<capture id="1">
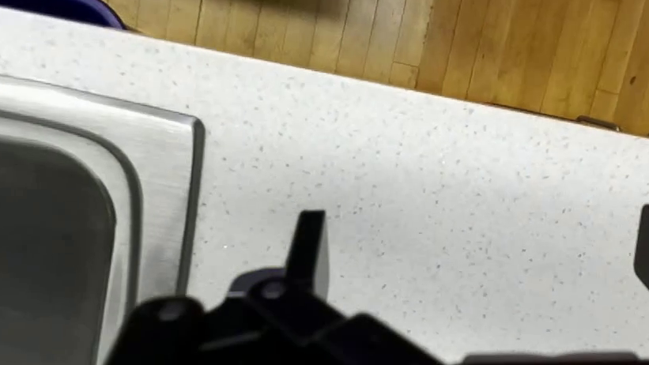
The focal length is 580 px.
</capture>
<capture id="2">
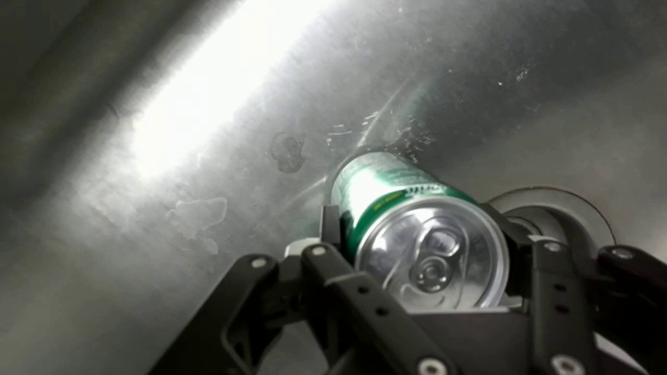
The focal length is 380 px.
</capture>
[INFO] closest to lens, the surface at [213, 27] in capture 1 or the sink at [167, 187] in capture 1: The sink at [167, 187] in capture 1.
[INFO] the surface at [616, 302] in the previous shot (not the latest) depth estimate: 41.4 centimetres.
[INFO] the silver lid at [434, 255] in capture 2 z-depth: 13.8 centimetres.
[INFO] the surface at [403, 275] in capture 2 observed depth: 13.9 centimetres.
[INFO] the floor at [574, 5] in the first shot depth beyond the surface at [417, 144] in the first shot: 82.0 centimetres.
